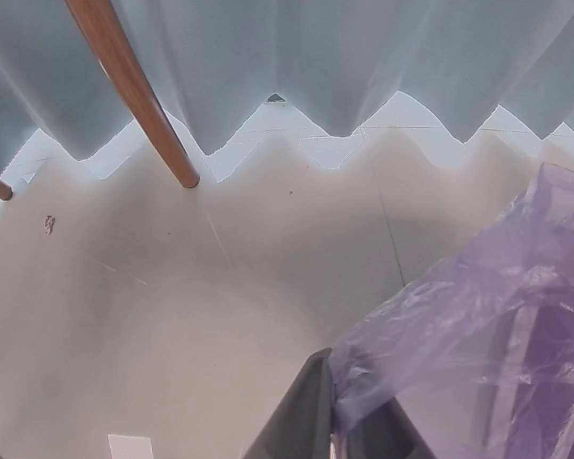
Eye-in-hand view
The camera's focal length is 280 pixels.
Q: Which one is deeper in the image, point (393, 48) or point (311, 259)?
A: point (311, 259)
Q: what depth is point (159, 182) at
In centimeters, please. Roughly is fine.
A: 37 centimeters
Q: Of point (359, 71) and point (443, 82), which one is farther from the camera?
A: point (443, 82)
